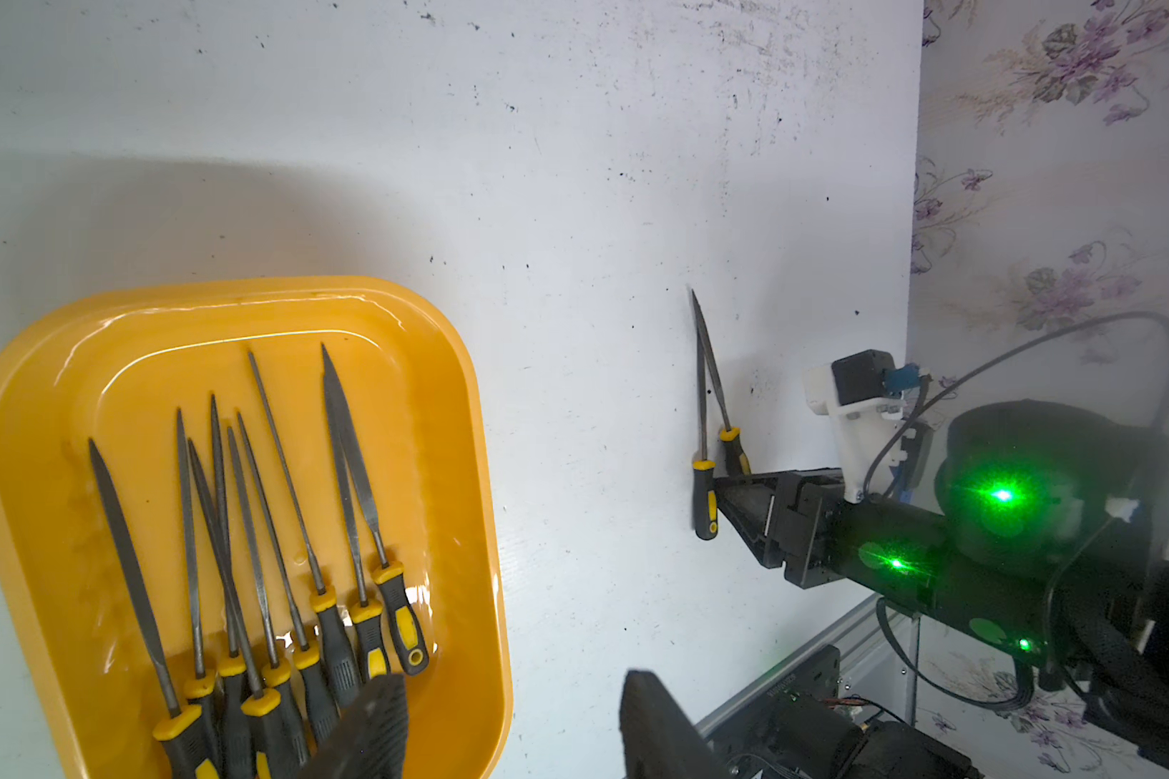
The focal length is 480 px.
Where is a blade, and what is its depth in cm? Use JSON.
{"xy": [99, 463], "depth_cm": 20.1}
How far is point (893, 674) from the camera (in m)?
0.647
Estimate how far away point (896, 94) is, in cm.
48.3
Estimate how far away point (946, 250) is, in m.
0.574
